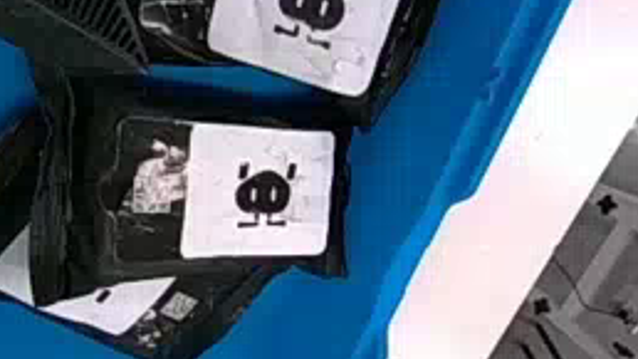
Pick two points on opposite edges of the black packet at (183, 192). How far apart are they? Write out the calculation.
True span ≈ 12.7 cm
Edge pixels: (41, 188), (348, 198)
Span in pixels = sqrt((348 - 41)^2 + (198 - 188)^2) = 307 px
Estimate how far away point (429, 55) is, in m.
0.231
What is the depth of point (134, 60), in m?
0.157
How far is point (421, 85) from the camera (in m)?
0.235
